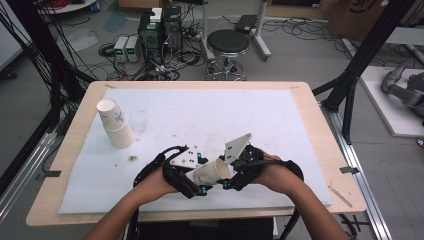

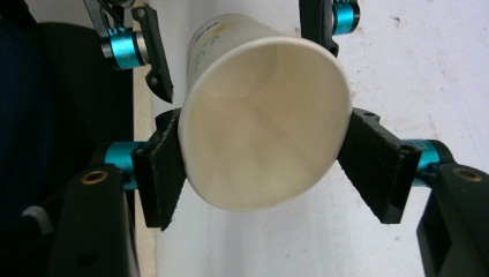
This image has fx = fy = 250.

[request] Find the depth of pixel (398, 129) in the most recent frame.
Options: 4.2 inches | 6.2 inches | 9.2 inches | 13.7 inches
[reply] 9.2 inches
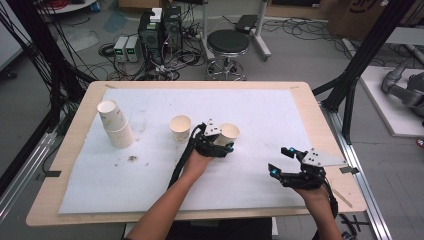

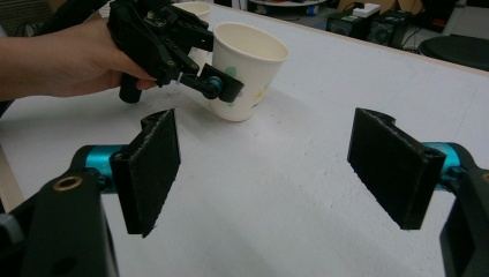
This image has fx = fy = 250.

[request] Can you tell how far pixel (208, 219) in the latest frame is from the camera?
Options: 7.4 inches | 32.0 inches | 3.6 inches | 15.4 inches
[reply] 7.4 inches
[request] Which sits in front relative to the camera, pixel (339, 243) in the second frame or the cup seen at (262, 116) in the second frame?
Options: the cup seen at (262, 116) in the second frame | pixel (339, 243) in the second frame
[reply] the cup seen at (262, 116) in the second frame
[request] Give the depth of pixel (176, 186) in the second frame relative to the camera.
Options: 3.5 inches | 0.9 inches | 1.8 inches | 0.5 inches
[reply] 3.5 inches
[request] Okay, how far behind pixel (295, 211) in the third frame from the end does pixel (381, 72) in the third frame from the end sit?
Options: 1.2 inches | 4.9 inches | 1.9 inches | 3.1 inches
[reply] 1.9 inches
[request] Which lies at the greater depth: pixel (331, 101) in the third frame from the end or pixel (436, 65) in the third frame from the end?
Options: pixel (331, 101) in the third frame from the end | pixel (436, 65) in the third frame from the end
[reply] pixel (436, 65) in the third frame from the end
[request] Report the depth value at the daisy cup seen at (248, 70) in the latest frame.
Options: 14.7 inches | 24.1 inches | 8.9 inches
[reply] 8.9 inches
